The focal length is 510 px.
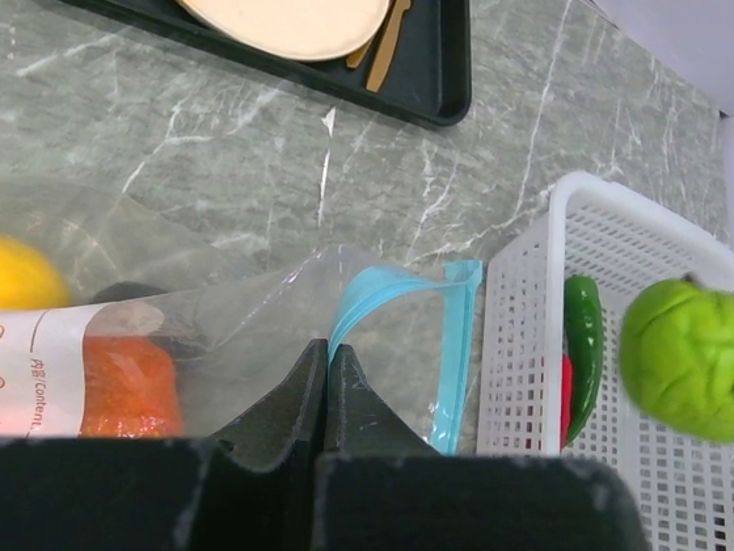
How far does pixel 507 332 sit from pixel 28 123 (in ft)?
1.105

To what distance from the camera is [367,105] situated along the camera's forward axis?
16.00 inches

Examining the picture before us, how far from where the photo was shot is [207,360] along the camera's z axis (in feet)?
0.995

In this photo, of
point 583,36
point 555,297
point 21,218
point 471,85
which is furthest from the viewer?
point 583,36

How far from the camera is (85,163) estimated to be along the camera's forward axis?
0.961ft

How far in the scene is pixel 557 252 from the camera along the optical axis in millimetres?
333

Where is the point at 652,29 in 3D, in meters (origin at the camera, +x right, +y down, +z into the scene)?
(0.357, -0.308, 0.656)

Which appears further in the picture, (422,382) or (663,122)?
(663,122)

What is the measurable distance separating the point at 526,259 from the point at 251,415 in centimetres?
32.2

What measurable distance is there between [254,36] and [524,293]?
26.2 cm

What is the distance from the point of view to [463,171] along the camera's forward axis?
453 millimetres

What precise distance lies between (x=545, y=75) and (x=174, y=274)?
1.437 ft

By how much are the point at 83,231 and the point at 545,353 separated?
0.920 ft

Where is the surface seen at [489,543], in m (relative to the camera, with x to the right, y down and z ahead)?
(0.007, 0.016, 0.029)

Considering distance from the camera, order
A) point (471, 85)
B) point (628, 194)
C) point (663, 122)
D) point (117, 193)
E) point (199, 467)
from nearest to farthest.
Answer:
point (199, 467) → point (117, 193) → point (628, 194) → point (471, 85) → point (663, 122)

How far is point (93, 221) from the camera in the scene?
0.948 feet

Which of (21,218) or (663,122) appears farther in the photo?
(663,122)

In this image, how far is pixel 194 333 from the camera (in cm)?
28.3

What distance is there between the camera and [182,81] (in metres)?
0.334

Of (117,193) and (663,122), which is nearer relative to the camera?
(117,193)

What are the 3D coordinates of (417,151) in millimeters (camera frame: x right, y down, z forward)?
(42, -102, 430)

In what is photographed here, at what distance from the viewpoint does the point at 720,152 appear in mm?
732

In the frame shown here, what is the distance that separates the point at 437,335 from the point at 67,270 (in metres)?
0.258
